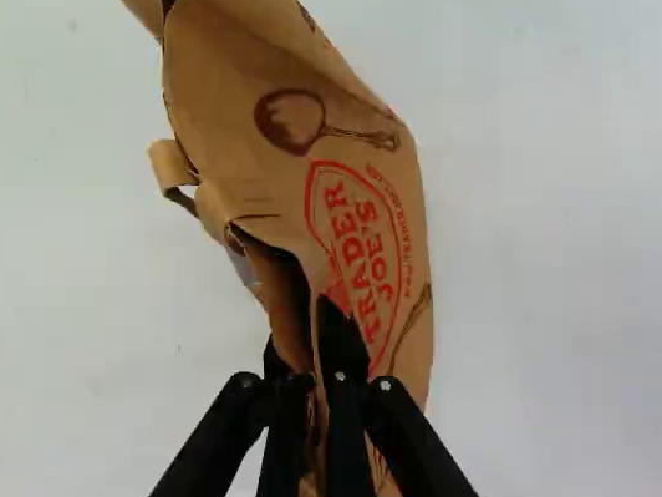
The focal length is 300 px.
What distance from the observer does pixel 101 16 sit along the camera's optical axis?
44.8 centimetres

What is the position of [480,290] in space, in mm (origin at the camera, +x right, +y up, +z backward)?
(212, -59, -432)

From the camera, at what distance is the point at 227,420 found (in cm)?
10.5

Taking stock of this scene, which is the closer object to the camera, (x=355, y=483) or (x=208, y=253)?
(x=355, y=483)

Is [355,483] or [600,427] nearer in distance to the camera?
[355,483]

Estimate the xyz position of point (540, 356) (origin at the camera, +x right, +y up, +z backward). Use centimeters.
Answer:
(29.4, -15.2, -42.7)

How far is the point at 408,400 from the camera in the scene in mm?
119

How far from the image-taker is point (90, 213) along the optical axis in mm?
444

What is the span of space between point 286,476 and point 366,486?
0.024m

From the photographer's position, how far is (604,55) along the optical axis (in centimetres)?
43.5

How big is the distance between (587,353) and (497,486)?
0.231m

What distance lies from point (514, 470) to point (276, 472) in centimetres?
50.3

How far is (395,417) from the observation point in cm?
11.4

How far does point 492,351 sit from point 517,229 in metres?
0.176

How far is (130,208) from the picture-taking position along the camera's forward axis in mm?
443

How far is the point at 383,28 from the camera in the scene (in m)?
0.443

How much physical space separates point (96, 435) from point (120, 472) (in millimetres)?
71

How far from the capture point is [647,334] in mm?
423

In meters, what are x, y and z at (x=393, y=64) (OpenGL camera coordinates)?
(0.089, 0.267, -0.442)

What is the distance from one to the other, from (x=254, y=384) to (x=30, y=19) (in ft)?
2.322

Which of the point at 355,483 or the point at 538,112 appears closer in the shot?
the point at 355,483
